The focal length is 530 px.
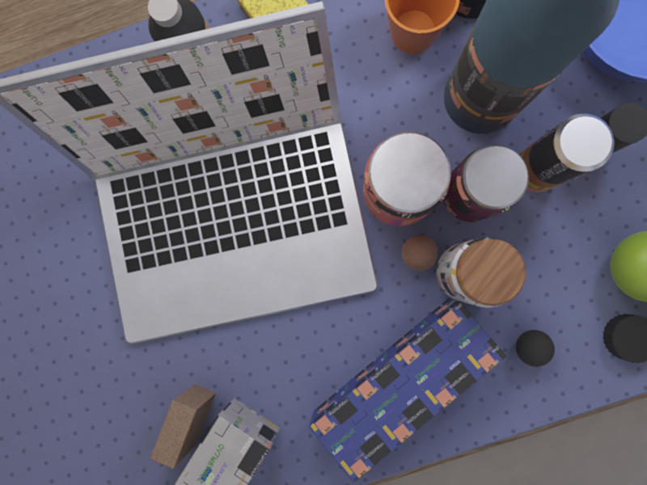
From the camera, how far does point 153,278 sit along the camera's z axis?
616mm

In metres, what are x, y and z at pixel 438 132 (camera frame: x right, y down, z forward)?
(0.135, -0.129, 0.618)

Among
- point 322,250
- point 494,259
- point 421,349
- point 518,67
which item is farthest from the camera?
point 322,250

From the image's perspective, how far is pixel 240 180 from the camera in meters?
0.615

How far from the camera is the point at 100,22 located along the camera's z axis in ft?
4.459

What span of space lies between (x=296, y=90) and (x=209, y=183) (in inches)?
6.21

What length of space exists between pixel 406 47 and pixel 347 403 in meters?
0.399

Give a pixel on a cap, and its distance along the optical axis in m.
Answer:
(627, 338), 0.571 m

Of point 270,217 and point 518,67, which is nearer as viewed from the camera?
point 518,67

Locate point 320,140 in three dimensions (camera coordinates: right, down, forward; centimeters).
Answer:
(-0.3, -11.8, 61.2)

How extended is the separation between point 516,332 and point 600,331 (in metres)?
0.093

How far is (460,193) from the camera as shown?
518 mm

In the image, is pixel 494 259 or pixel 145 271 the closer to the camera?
pixel 494 259

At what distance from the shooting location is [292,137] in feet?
2.019

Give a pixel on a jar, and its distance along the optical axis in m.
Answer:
[481, 272], 0.488 m

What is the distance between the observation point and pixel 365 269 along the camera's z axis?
0.602 meters

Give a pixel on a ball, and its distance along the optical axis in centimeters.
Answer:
(534,347), 56.0 centimeters

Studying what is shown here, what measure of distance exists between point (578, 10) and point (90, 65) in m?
0.382

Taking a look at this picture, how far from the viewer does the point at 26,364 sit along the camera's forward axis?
632 mm

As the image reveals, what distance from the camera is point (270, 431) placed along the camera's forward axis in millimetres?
582

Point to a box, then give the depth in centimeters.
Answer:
[404,388], 53.7 centimeters
